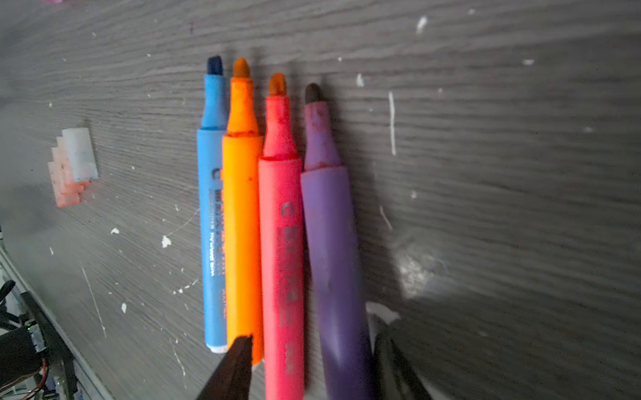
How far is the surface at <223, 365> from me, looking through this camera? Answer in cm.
8.1 cm.
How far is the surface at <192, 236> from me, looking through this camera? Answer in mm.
163 mm.
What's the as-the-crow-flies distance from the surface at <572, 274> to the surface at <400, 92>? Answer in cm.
5.7 cm.
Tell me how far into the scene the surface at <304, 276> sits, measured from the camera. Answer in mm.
123 mm.
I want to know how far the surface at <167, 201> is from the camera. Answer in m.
0.171 m.
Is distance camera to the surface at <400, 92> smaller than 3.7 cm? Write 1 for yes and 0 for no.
0
